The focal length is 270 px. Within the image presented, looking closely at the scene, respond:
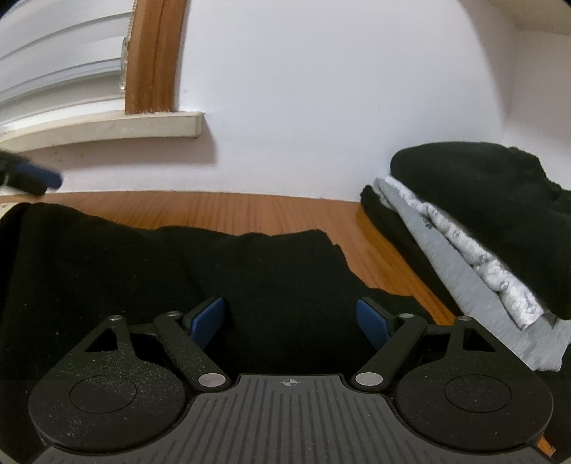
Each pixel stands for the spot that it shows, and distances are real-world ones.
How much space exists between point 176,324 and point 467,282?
0.797 feet

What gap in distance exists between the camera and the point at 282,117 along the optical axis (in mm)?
336

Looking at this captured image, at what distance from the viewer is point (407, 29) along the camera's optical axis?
0.280 meters

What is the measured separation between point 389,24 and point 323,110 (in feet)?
0.584

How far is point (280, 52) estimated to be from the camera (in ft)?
0.938

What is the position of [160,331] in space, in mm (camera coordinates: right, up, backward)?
(-43, -31, -77)

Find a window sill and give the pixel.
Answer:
(107, 125)

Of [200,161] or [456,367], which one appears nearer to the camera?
[456,367]

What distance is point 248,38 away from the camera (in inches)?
10.59

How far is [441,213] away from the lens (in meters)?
0.281

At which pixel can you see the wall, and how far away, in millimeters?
[321,107], 336 millimeters

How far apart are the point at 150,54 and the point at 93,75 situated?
15.8 cm

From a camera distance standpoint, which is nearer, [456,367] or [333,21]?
[456,367]

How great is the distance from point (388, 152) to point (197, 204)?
0.963 ft

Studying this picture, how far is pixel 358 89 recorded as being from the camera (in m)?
0.328

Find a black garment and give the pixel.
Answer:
[178,271]

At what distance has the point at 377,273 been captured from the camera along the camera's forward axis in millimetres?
256

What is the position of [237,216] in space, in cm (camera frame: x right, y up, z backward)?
(-6.3, 2.6, -31.8)

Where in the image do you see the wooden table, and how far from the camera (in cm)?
(221,207), 33.6 cm

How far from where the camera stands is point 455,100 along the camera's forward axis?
1.139 ft

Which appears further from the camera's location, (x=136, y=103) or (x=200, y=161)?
(x=200, y=161)
